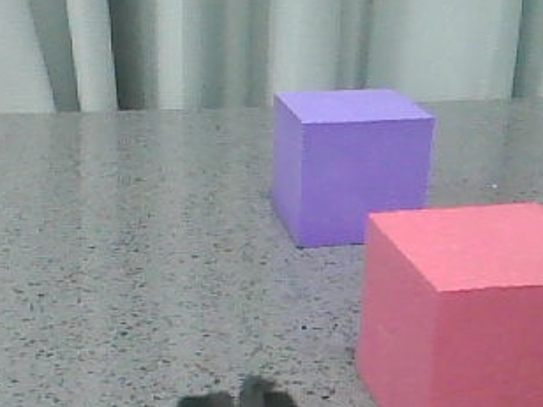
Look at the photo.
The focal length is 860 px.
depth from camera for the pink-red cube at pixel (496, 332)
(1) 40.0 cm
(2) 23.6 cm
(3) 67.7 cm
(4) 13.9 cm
2
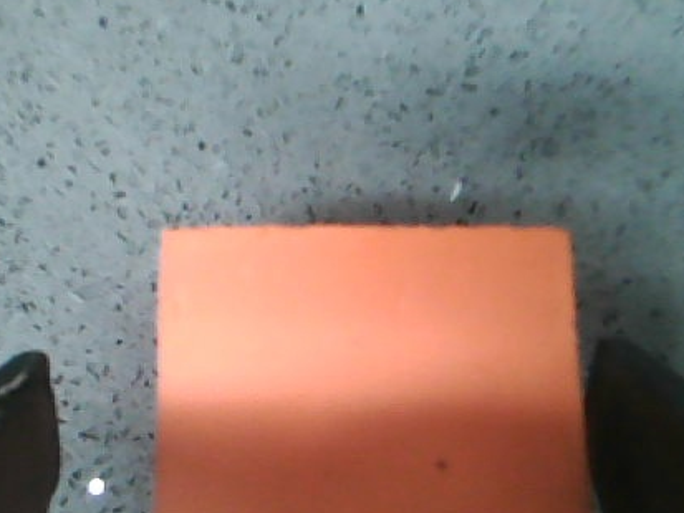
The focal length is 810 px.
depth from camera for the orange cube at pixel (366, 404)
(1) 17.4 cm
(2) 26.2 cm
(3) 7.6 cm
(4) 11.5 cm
4
